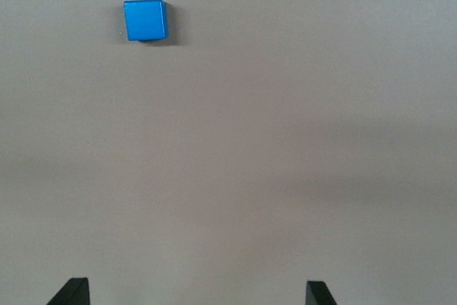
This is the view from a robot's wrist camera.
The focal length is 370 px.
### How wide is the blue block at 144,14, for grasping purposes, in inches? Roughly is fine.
roughly 2 inches

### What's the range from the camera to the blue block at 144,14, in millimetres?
roughly 478 millimetres

